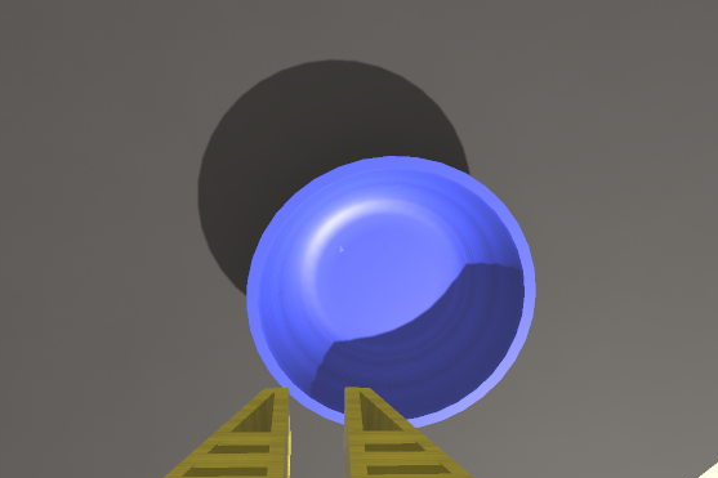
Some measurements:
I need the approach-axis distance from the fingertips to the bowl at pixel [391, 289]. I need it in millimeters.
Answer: about 74 millimeters
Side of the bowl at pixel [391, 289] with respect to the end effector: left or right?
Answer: right
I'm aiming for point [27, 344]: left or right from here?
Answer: left
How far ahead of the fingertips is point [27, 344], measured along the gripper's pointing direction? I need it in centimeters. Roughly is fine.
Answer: about 7 centimeters
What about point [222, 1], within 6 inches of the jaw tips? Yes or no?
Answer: yes
